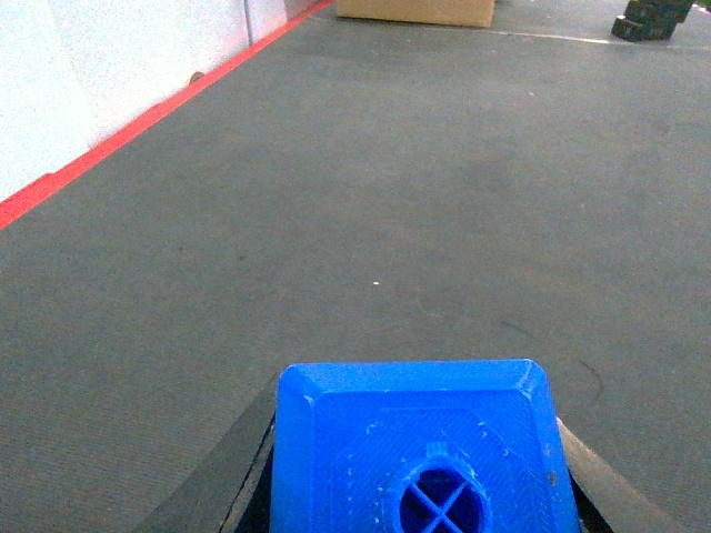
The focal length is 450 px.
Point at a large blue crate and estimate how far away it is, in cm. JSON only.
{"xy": [448, 446], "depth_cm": 6.6}
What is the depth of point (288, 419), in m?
0.070
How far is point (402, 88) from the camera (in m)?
0.878
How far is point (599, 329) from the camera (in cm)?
39.5
